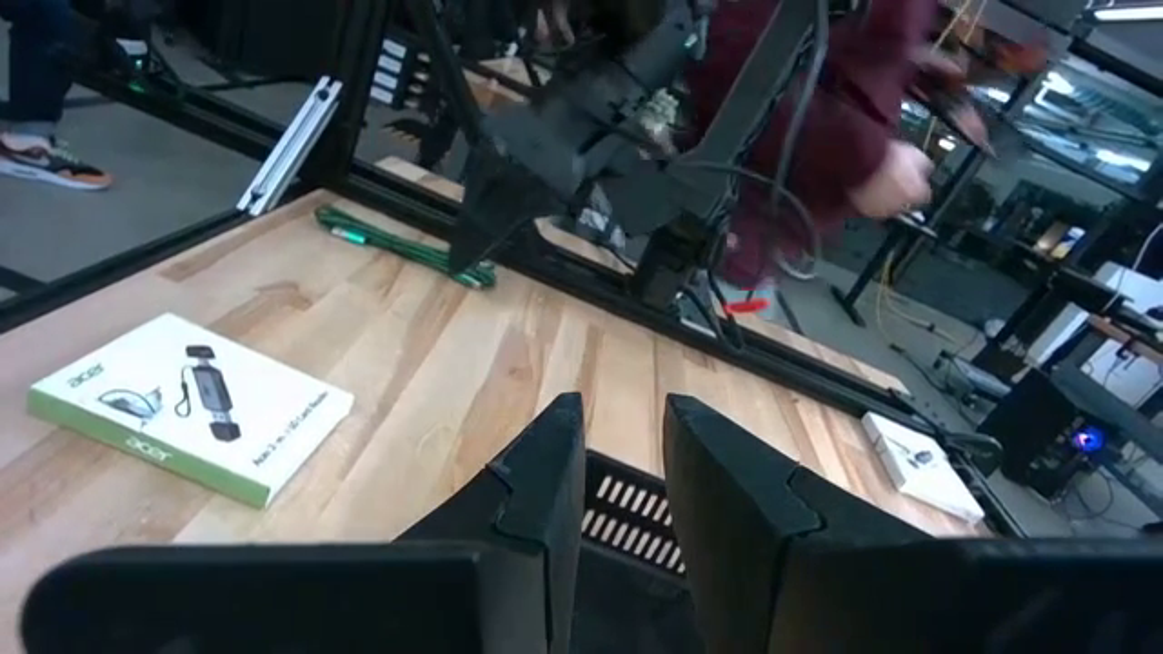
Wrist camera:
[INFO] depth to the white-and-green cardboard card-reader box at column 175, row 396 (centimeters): 28.8
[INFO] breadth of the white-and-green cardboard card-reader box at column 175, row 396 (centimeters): 11.8
